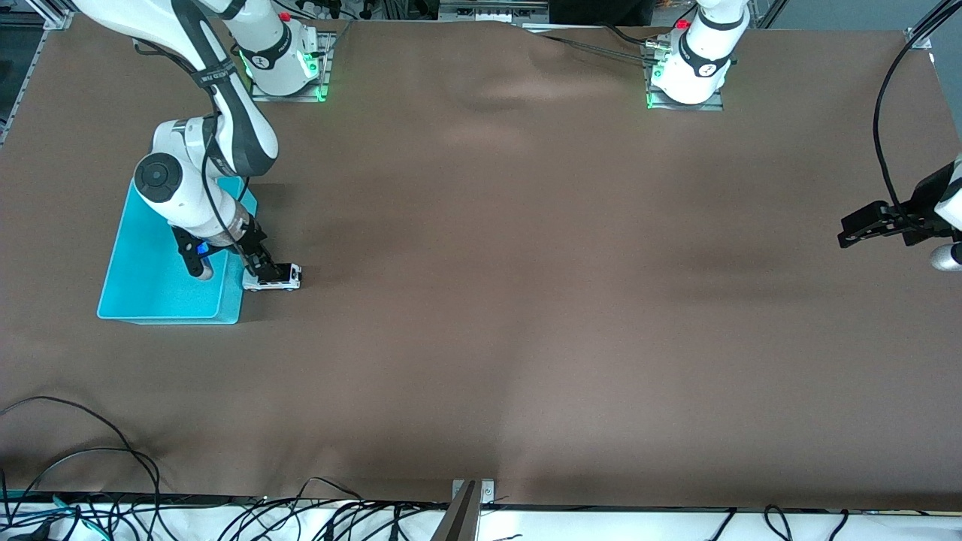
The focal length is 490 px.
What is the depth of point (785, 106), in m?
1.244
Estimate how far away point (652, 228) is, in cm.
113.9
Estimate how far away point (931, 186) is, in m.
0.553
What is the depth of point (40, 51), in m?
1.300
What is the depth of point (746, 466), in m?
0.974
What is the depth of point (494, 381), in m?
1.027
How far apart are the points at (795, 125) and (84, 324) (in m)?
1.727
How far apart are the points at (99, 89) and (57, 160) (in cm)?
21.5
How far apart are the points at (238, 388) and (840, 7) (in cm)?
298.3
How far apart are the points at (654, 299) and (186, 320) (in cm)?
102.4
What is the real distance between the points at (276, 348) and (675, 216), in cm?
94.3
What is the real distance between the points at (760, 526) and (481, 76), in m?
1.174
